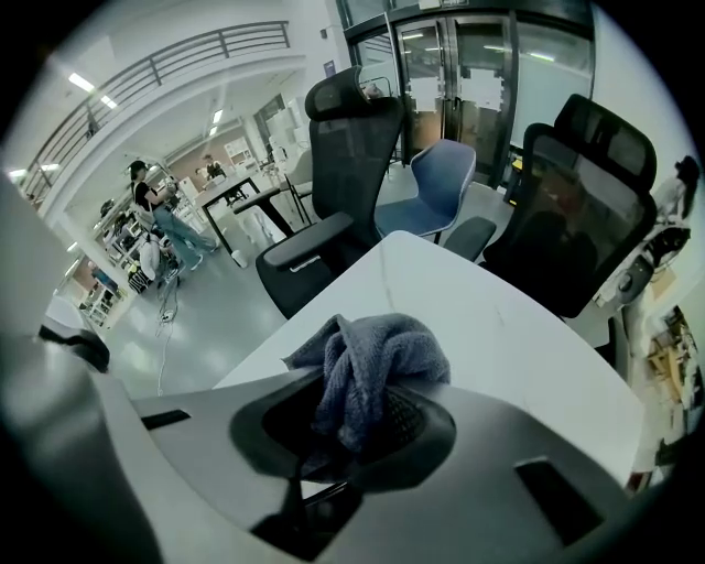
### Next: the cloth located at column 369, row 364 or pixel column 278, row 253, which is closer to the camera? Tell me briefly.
The cloth located at column 369, row 364 is in front.

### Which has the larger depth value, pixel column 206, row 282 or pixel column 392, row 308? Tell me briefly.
Looks like pixel column 206, row 282.

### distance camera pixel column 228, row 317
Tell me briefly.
It's roughly 1236mm from the lens.

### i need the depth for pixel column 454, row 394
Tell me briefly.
The camera is 60mm from pixel column 454, row 394.

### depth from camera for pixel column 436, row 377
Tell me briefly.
86mm, roughly.

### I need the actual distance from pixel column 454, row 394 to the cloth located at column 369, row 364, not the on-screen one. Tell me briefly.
My estimate is 42mm.

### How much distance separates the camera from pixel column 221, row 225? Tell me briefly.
The depth is 2442mm.

